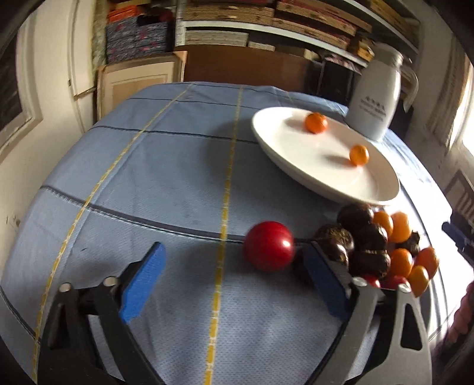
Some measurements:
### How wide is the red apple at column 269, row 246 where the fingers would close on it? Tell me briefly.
Maybe 39 mm.

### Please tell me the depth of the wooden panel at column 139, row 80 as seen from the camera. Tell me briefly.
Close to 881 mm.

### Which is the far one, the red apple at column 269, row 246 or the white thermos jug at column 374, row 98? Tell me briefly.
The white thermos jug is farther.

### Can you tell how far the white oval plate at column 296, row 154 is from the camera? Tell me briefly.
Around 255 mm.

